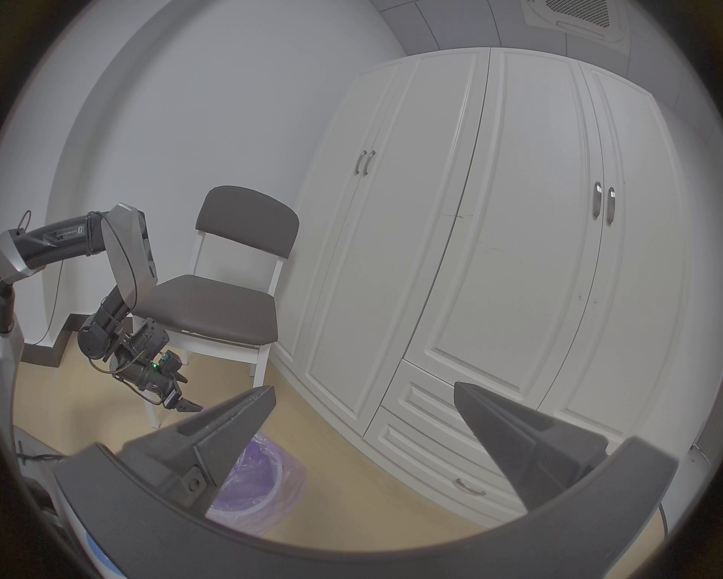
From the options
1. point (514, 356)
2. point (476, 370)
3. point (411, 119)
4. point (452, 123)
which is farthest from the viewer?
point (411, 119)

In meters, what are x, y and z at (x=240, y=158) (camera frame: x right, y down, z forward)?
(-0.623, -0.680, 0.787)

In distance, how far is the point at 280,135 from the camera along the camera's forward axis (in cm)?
85.5

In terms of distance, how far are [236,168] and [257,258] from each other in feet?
1.703

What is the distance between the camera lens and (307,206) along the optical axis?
880 millimetres

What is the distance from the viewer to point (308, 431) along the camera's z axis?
651mm

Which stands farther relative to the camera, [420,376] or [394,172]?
[394,172]

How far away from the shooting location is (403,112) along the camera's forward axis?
1.992 feet

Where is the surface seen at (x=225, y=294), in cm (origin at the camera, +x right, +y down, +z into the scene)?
(-43.9, 1.3, 55.3)

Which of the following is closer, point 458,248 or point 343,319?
point 458,248

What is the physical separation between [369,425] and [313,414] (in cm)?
28.3

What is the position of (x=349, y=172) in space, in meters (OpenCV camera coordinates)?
(-0.047, -0.489, 0.738)

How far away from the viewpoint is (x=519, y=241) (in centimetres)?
40.1

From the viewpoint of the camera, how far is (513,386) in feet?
1.255

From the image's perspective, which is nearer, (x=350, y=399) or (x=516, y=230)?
(x=516, y=230)

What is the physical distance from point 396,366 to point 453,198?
0.525 meters

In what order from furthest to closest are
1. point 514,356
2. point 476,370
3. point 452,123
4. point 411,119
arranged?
point 411,119 > point 452,123 > point 476,370 > point 514,356

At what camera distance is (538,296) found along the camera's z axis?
0.371 metres

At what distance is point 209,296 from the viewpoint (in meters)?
0.486

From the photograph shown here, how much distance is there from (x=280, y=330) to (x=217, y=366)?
1.204ft

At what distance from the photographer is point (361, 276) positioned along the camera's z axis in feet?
2.190

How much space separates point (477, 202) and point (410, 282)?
0.299 m

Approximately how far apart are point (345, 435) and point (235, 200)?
999 mm
